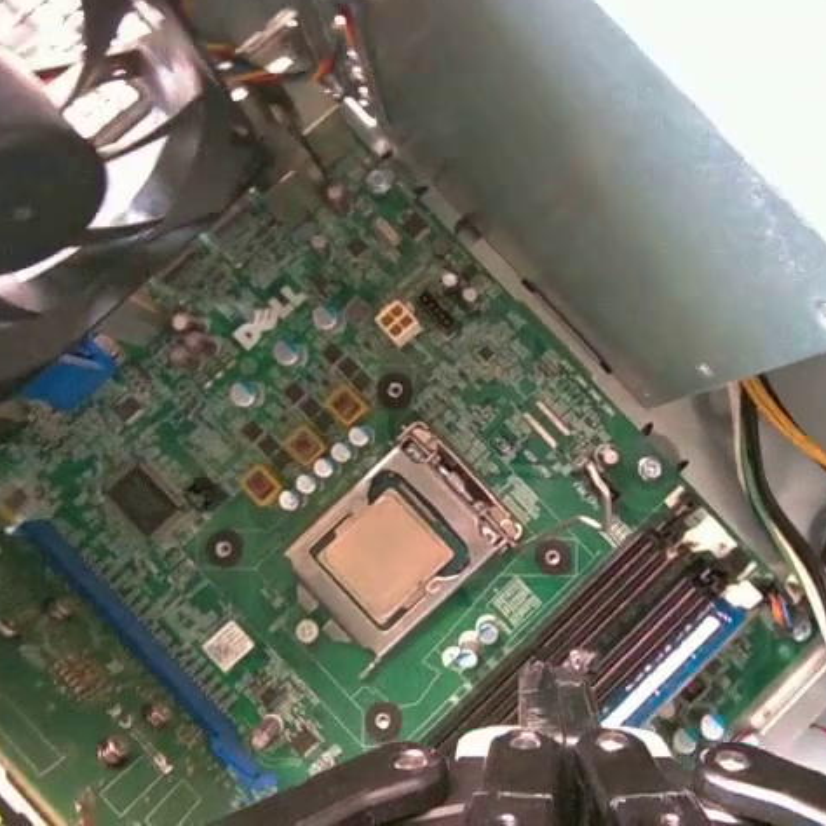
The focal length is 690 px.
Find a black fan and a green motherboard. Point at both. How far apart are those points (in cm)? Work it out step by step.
Black fan: at (51, 182), depth ≈ 13.0 cm
Green motherboard: at (337, 382), depth ≈ 22.7 cm
Gap across the image ≈ 4.5 cm
Depth gap = 22.7 − 13.0 = 9.7 cm
Straight-line distance = √(gap across the image² + depth gap²) = √(4.5² + 9.7²) = 10.7 cm
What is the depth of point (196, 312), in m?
0.226
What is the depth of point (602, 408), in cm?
23.1
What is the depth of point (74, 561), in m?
0.212
